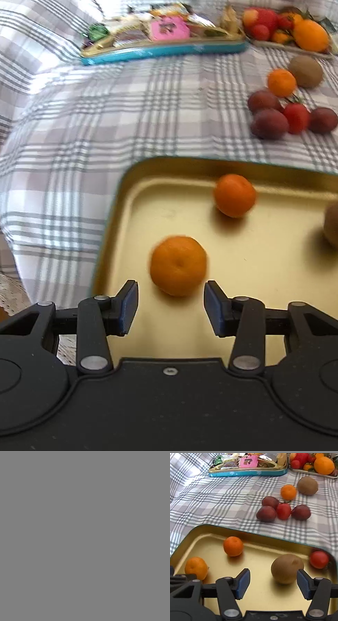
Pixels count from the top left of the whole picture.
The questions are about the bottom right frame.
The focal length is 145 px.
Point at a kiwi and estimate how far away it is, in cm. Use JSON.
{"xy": [287, 568], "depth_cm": 22.3}
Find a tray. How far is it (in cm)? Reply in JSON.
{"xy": [263, 593], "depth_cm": 23.6}
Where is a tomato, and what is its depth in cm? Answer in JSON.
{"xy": [319, 559], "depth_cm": 25.8}
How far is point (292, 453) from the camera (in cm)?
47.1
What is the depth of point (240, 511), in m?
0.35
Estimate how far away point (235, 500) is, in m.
0.38
